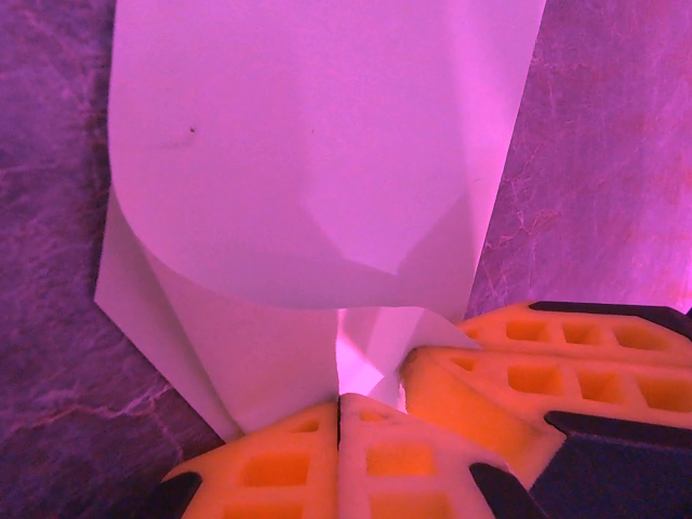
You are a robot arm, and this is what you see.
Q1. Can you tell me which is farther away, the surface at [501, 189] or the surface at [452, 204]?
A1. The surface at [501, 189].

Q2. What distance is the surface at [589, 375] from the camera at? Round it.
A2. Approximately 0.09 meters.

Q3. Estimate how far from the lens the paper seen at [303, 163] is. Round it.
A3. Approximately 0.08 meters.

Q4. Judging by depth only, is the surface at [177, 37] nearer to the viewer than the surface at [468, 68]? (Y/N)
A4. Y.

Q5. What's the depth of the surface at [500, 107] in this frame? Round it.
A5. Approximately 0.13 meters.

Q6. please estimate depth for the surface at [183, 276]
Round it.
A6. Approximately 0.07 meters.

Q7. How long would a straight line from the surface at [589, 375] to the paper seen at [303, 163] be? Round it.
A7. Approximately 0.07 meters.

